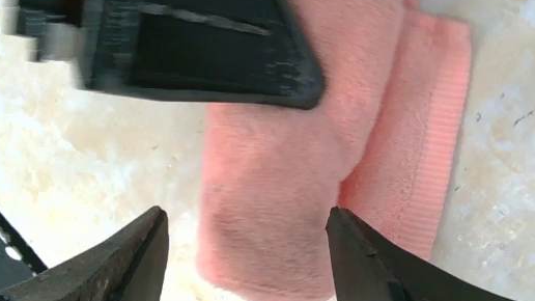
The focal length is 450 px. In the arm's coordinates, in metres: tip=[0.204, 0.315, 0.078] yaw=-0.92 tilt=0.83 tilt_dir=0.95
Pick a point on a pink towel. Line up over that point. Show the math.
Pink towel: at (282, 153)
Spot straight below the gripper: (270, 202)
Error right in the picture ≈ 0.005 m
Error up in the picture ≈ 0.019 m
Picture right, in the arm's axes = (cos(yaw), sin(yaw)) = (cos(-0.92), sin(-0.92)) = (0.606, -0.796)
Picture up, in the arm's axes = (-sin(yaw), cos(yaw)) = (0.796, 0.606)
Move = error right × picture right + error up × picture up = 0.005 × (0.606, -0.796) + 0.019 × (0.796, 0.606) = (0.018, 0.008) m
Goal = tip + move = (0.204, 0.315) + (0.018, 0.008) = (0.222, 0.323) m
Distance to move = √(0.018² + 0.008²) = 0.01970 m
Lined up before moving (within 0.02 m)? 0.01970 < 0.02, so yes
